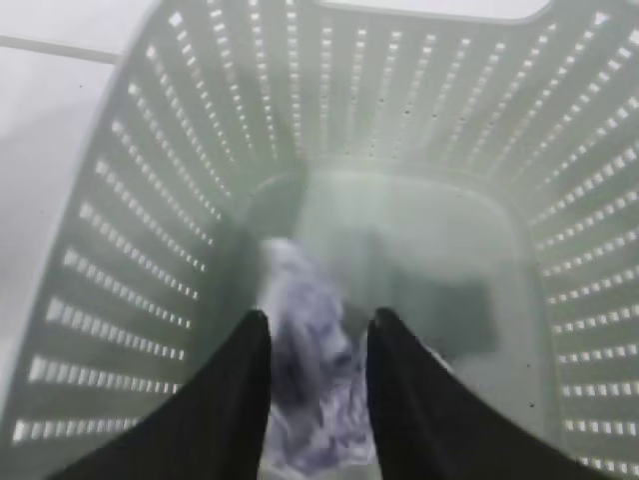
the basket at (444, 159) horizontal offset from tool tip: 5.3 cm right.
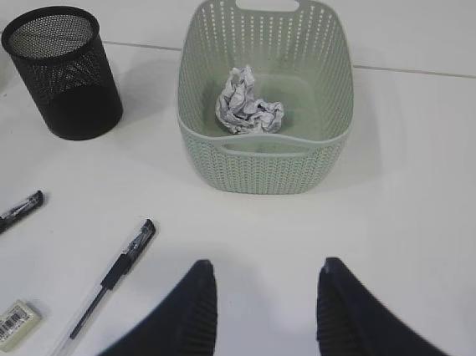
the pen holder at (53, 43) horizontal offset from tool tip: 20.8 cm left.
